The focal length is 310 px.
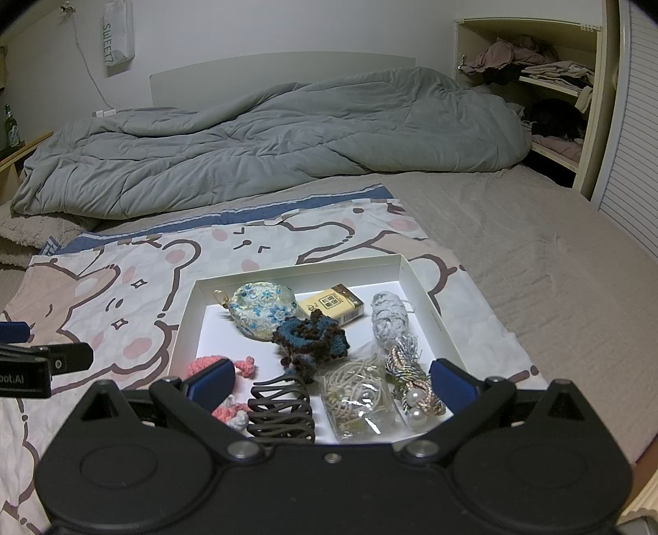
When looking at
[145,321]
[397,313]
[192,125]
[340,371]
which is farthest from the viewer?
[192,125]

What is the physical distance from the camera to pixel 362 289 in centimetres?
46.2

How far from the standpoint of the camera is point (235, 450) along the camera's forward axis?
0.053 metres

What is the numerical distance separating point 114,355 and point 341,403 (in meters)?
0.341

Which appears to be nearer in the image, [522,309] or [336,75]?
[522,309]

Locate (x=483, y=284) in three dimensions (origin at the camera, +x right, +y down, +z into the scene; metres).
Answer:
(0.256, -0.001, 0.490)

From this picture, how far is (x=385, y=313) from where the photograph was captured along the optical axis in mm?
362

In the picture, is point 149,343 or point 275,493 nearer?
point 275,493

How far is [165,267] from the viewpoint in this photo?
1.694ft

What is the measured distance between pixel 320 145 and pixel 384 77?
489 mm

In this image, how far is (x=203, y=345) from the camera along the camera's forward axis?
0.384 metres

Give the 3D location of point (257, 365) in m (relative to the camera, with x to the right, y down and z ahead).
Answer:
(-0.096, 0.098, 0.358)

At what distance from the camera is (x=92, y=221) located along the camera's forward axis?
0.687 metres

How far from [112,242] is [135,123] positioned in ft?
1.840

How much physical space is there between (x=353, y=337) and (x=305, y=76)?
44.65 inches

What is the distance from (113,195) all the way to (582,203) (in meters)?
1.380

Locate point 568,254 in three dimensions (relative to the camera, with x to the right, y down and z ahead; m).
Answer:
(0.521, -0.069, 0.538)

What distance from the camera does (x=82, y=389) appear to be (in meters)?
0.300

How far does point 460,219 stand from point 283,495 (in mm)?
713

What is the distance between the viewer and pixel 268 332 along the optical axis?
1.251ft

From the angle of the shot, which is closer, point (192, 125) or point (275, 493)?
point (275, 493)

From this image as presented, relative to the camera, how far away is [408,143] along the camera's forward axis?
836mm

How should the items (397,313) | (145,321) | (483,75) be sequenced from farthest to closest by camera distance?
(483,75) → (145,321) → (397,313)
